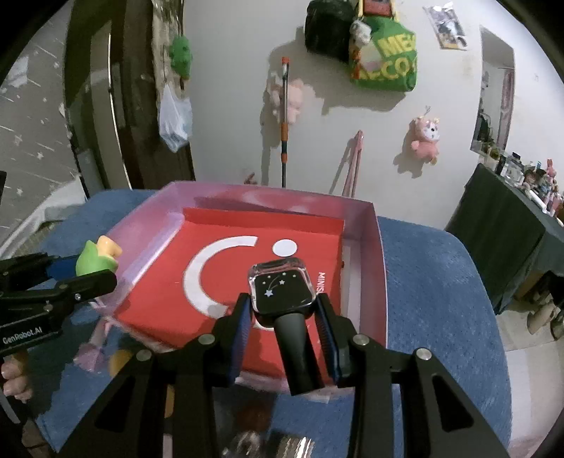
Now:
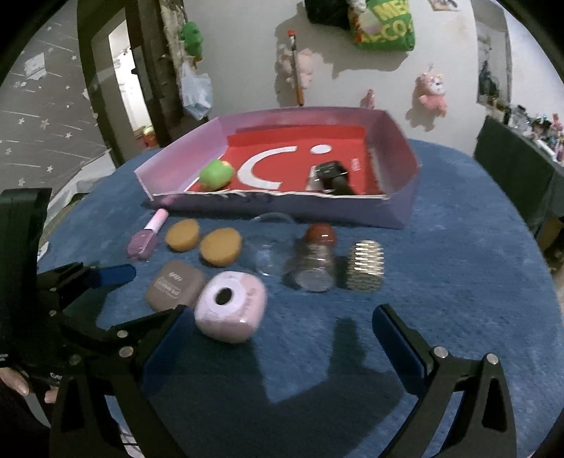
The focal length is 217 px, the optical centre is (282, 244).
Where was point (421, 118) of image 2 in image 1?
[409, 164]
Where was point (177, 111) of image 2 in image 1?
[153, 138]
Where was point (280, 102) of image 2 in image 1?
[263, 136]
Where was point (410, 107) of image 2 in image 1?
[400, 151]
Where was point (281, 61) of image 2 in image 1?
[270, 90]
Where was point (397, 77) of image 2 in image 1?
[390, 118]
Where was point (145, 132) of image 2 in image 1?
hidden
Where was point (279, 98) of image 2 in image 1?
[263, 131]
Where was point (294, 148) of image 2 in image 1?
[255, 240]
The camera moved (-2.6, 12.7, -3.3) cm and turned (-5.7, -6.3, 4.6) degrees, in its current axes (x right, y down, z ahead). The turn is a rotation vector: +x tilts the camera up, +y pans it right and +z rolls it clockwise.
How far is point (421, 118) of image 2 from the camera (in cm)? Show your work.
Match in image 1: (409, 164)
Lens distortion: too large to triangulate
Estimated depth: about 90.0 cm
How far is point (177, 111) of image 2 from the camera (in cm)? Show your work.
Match in image 1: (153, 138)
Lens distortion: too large to triangulate
Estimated depth: about 72.7 cm
